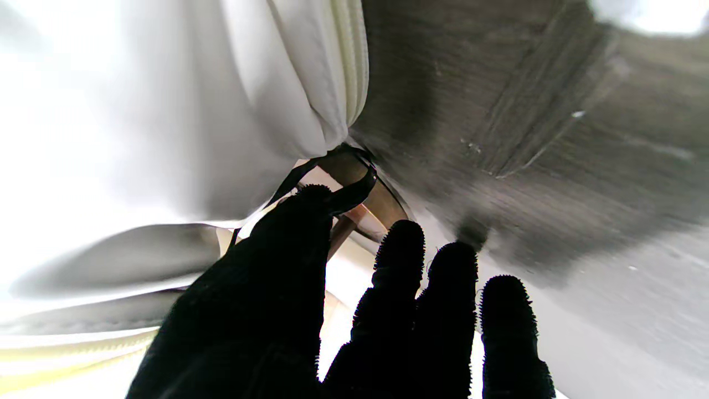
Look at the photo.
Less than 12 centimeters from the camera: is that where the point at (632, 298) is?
Yes
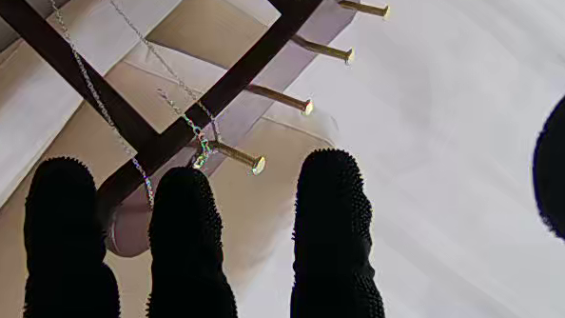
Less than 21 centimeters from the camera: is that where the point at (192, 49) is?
No
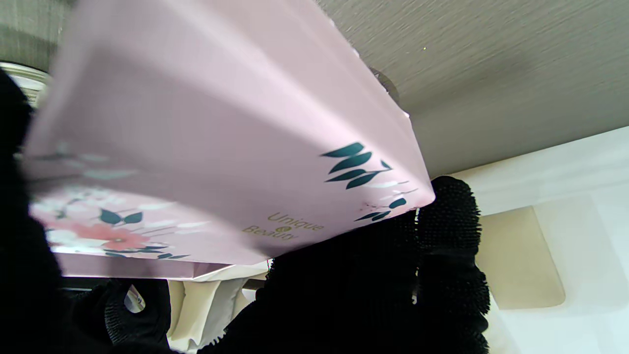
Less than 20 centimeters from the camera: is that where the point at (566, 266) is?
No
